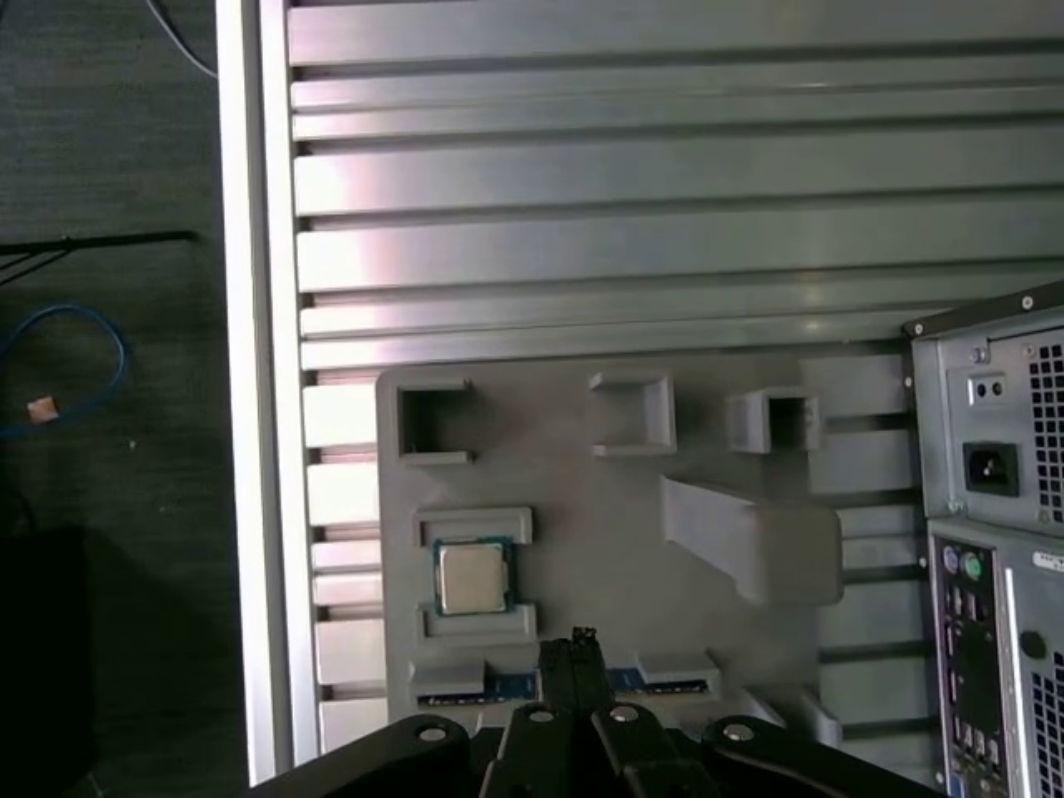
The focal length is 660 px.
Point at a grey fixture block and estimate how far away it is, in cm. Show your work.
Pixel: (782, 549)
Opposite edges: (740, 594), (757, 502)
Span in the image = √((757 - 740)² + (594 - 502)²) = 94 px
Real span ≈ 2.9 cm
Depth = focal length · real span / span in the image = 660 · 2.9 / 94 = 20.4 cm
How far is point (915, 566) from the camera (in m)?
0.343
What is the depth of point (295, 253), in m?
0.338
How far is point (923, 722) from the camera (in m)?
0.340
